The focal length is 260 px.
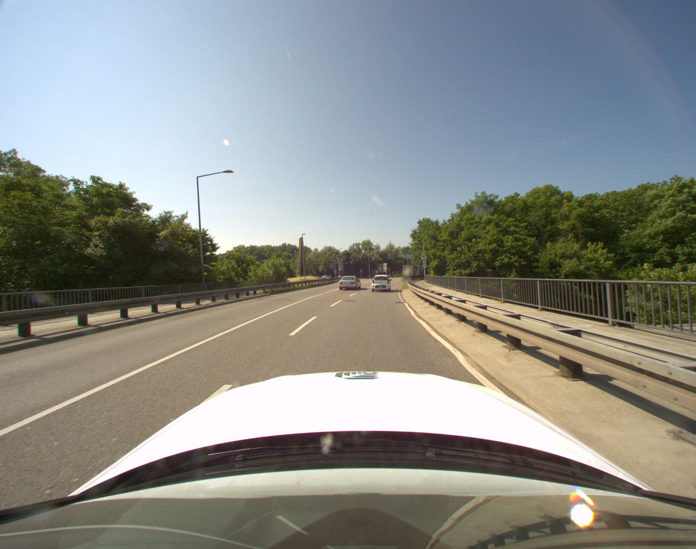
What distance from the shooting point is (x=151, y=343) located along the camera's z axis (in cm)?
610

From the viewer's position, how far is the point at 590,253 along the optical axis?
110 ft

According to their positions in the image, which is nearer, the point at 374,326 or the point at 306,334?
the point at 306,334

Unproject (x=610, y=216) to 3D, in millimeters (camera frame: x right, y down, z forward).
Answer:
(47542, -10304, 46236)

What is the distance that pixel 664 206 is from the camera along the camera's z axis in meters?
38.5

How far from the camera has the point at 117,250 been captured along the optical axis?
1934 centimetres

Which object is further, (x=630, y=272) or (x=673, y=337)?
(x=630, y=272)

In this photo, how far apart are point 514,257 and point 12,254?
131 ft

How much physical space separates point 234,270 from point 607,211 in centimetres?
6213

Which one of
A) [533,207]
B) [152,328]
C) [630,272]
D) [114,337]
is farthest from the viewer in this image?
[533,207]

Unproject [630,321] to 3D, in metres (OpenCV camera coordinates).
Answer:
(5.73, 0.94, 5.19)

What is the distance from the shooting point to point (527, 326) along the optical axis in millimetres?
3697

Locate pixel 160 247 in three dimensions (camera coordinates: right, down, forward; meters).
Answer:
(-12.35, -1.78, 17.44)

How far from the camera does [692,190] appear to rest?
3618 cm

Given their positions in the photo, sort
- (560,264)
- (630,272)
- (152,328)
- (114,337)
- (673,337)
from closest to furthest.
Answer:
(673,337), (114,337), (152,328), (560,264), (630,272)

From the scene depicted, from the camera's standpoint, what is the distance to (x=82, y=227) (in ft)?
56.1

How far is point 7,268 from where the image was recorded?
44.7ft

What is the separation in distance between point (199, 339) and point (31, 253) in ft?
53.2

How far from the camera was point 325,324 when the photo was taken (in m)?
8.08

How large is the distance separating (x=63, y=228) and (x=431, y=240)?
3779 cm

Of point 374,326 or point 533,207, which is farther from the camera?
point 533,207

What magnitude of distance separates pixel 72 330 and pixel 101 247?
36.3ft

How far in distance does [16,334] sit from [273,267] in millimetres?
23036
